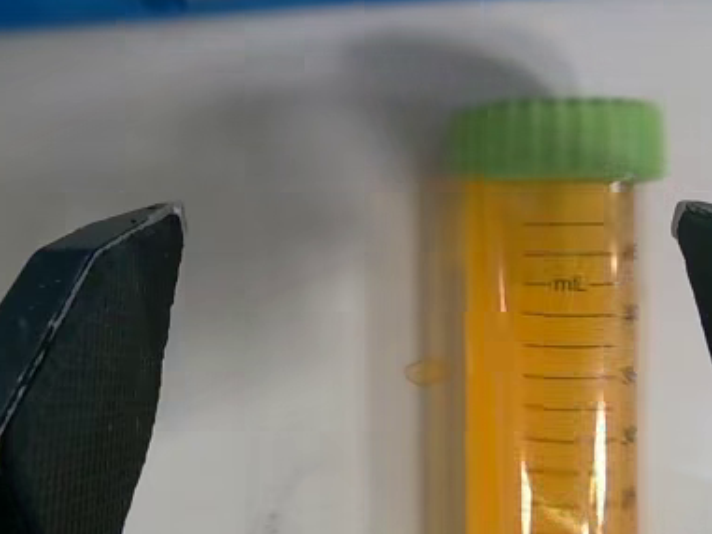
The span of the pale green screw cap at column 585, row 139 from edge to edge is 1.2 centimeters.
Judging by eye, the yellow test tube at column 533, row 424 is 11.9 centimeters from the camera.
Measured along its longest side, the pale green screw cap at column 585, row 139 is about 3.5 centimeters.
